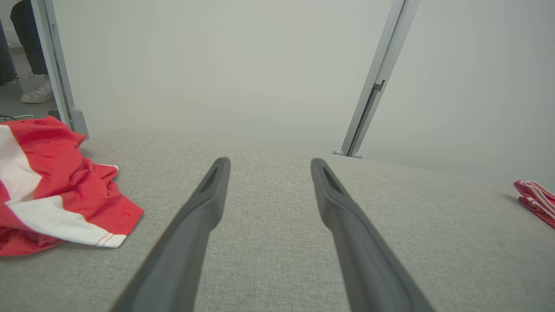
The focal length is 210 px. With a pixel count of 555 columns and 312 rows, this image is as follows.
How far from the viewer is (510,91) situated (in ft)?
2.104

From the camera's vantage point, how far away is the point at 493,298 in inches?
8.37

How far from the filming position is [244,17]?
1.958ft

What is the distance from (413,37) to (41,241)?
2.781 ft

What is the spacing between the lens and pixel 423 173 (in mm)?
458

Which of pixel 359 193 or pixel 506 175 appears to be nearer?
pixel 359 193

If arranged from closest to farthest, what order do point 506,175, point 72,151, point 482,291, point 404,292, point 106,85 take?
point 404,292 → point 482,291 → point 72,151 → point 106,85 → point 506,175

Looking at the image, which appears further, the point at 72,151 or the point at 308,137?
the point at 308,137

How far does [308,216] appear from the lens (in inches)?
10.88

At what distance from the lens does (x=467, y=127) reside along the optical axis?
711 millimetres

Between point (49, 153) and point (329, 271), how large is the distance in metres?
0.361

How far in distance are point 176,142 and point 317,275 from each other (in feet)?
1.125

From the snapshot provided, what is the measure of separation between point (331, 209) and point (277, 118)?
2.202ft

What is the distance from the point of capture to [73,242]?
20.3 centimetres

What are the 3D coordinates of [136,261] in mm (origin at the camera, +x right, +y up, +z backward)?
(-134, -107, -199)

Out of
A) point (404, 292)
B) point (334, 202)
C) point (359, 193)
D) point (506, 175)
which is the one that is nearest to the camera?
point (404, 292)

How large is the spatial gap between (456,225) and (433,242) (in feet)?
0.246

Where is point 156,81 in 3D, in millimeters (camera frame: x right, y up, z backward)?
(-398, 232, -698)

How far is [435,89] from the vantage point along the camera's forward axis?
65.9 cm

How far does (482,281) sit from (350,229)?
29.4 centimetres

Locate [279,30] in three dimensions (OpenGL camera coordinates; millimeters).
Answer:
(9, 349, -608)

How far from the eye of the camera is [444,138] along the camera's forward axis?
0.736 m

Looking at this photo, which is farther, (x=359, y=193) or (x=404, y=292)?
(x=359, y=193)
